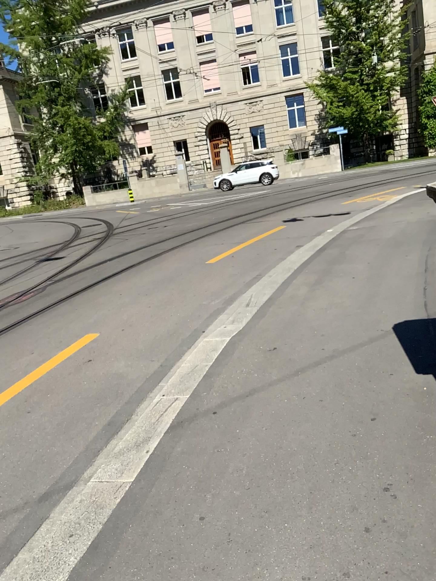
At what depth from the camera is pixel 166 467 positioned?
7.72 ft

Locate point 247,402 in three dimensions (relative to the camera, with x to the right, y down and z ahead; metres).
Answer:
(0.17, 0.66, 2.83)

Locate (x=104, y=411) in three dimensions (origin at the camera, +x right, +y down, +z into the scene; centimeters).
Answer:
(-73, 78, 308)

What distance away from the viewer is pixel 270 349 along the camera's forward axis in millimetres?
3525

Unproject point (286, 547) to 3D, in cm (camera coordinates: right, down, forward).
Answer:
(24, 93, 175)

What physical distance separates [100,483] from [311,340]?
6.13 ft

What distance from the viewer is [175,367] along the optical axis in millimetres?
3445

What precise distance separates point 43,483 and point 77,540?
0.67 meters

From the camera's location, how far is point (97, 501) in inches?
87.0

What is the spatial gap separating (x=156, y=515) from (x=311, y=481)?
26.3 inches

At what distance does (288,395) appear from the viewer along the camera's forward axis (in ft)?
9.26

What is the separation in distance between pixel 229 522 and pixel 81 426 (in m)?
1.39

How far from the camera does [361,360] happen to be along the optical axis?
310 cm

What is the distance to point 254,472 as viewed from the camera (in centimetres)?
219

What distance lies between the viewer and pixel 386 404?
253cm

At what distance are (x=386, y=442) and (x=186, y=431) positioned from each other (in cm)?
104

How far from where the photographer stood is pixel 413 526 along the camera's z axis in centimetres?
173
